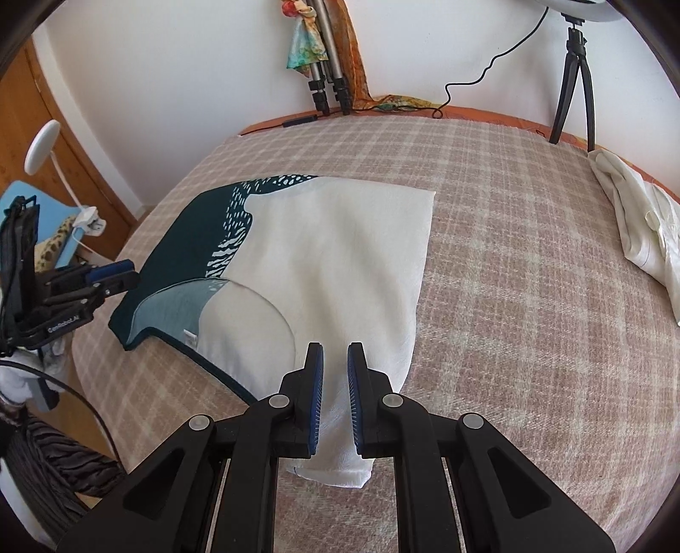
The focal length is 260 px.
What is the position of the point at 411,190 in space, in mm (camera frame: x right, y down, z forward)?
(68, -81, 217)

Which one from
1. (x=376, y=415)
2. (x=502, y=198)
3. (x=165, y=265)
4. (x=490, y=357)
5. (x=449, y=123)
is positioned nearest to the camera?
(x=376, y=415)

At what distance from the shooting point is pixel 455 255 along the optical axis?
172 millimetres

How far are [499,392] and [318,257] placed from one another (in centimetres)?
14.9

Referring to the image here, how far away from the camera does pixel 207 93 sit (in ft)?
1.65

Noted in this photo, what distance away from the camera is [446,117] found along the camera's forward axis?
321 millimetres

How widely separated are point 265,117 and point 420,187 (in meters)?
0.51

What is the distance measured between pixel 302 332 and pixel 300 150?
28.4 cm

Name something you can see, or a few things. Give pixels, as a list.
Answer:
- crumpled cream cloth (637, 221)

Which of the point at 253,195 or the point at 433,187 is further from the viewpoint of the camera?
the point at 253,195

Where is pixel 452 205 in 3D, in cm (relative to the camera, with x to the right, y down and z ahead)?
(10.1, -6.5, 20.1)

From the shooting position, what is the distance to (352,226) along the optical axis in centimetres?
19.7

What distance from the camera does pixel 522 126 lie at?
28.1cm

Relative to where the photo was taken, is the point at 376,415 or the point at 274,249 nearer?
the point at 376,415

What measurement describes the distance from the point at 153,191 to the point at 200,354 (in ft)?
4.45

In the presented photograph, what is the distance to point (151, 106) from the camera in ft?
1.89

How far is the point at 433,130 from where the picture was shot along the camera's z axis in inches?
11.50

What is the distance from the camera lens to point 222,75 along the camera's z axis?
44.4cm
